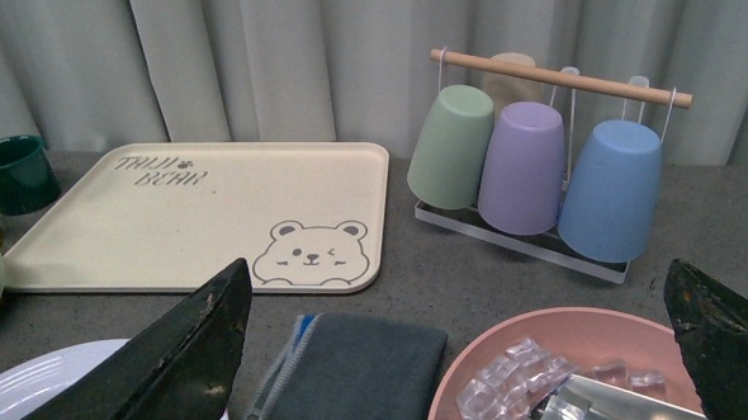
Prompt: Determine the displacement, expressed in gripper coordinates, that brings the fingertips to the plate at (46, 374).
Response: It's 28.6 centimeters left, 26.8 centimeters down and 17.3 centimeters forward in the gripper's frame.

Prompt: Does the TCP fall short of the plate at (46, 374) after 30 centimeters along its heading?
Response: No.

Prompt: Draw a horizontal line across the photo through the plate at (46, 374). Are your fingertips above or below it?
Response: The fingertips appear above the plate at (46, 374) in the photo.

